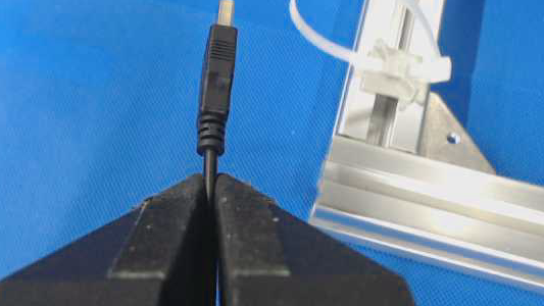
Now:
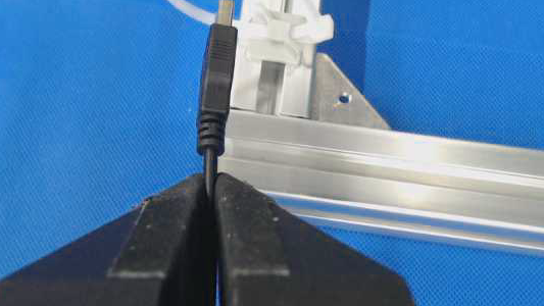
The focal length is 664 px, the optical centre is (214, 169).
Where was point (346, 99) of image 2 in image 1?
[454, 140]
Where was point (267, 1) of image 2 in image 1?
[386, 37]
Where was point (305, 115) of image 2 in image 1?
[414, 151]
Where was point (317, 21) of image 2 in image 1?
[434, 62]
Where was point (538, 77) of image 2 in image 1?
out of view
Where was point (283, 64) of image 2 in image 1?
[395, 99]
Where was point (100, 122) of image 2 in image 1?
hidden
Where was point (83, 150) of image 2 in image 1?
[188, 157]
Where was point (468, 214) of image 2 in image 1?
out of view
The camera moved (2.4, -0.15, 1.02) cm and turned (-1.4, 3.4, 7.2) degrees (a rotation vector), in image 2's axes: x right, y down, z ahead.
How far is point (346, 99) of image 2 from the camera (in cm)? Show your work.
Same point in image 1: (454, 140)
Lens distortion: small
Corrected for the turn = (454, 140) rotated by (1.4, -3.4, -7.2) degrees = (404, 98)
Parallax in x = 404 − 346 = 58 px
Pixels from centre = 404 − 214 = 190 px
Depth = (focal length × move right − pixels from centre × move ahead) / parallax = (664 × 2.4 − 190 × 1.02) / 58 = (1593.6 − 193.8) / 58 = 1399.8 / 58 = 24.1 cm
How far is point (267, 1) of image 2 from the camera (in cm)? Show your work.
Same point in image 1: (386, 37)
Lens distortion: small
Corrected for the turn = (386, 37) rotated by (1.4, -3.4, -7.2) degrees = (327, 4)
Parallax in x = 327 − 267 = 60 px
Pixels from centre = 327 − 214 = 113 px
Depth = (focal length × move right − pixels from centre × move ahead) / parallax = (664 × 2.4 − 113 × 1.02) / 60 = (1593.6 − 115.26) / 60 = 1478.34 / 60 = 24.6 cm
